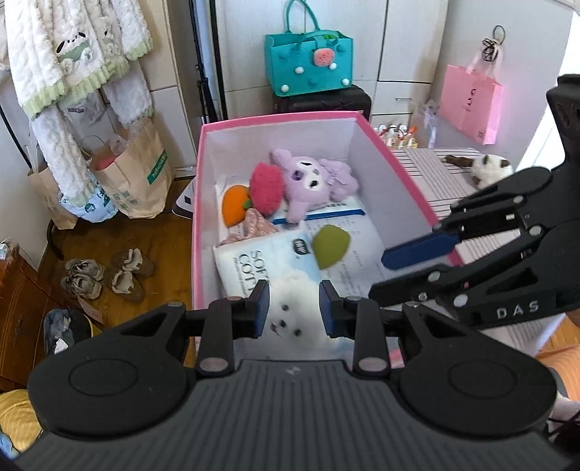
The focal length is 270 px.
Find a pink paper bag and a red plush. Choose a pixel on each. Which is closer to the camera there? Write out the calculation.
Pink paper bag: at (472, 95), depth ≈ 82.5 cm
Red plush: at (266, 182), depth ≈ 30.8 cm
Depths: 30.8 < 82.5
Answer: red plush
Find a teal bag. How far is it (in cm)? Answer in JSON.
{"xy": [315, 61], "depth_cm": 76.4}
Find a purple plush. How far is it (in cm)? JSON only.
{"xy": [307, 190], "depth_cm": 31.9}
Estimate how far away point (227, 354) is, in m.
0.066
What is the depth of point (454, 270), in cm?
11.8
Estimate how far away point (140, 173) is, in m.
0.876
